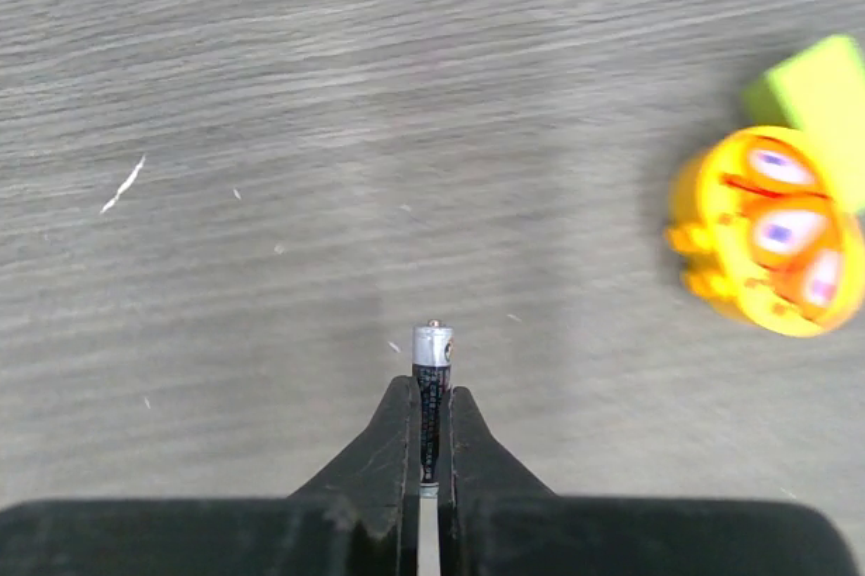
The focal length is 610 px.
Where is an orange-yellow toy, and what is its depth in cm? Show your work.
Location: (764, 232)
Endpoints: (712, 149), (818, 333)
Apparent span = √((818 − 712)² + (333 − 149)²) = 212 px
Physical span ≈ 6.4 cm
Depth = focal length × physical span ÷ apparent span = 610 × 6.4 ÷ 212 = 18.4 cm
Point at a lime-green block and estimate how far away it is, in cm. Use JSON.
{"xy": [817, 97], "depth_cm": 18.1}
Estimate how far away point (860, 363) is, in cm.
21.4
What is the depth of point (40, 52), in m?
0.215
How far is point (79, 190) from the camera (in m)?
0.220
